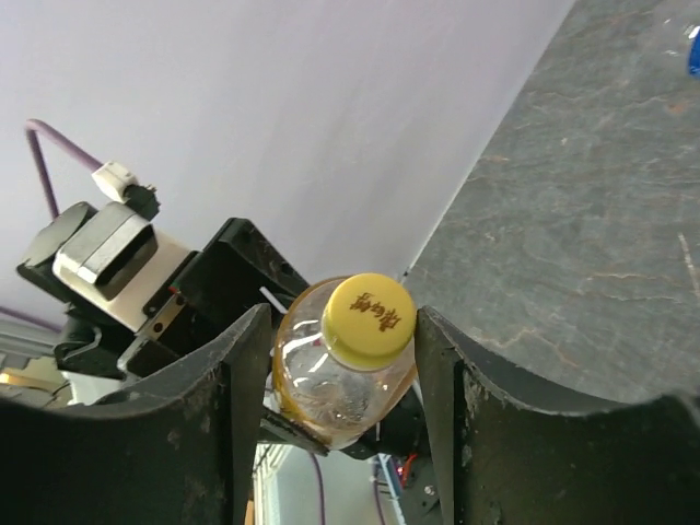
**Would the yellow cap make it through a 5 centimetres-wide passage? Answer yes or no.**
Yes.

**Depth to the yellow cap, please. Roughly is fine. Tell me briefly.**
14 centimetres or so.

